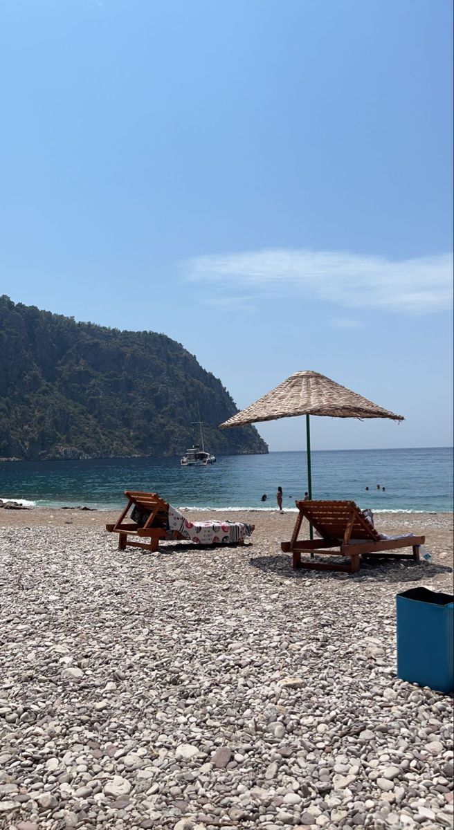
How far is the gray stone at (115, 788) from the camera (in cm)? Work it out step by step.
Endpoints: (103, 788), (131, 788)
Physical span ≈ 15.3 cm
Span in pixels = 131 - 103 = 28 px
Focal length ≈ 590 px
Depth = focal length · physical span / span in pixels = 590 · 15.3 / 28 = 322.4 cm
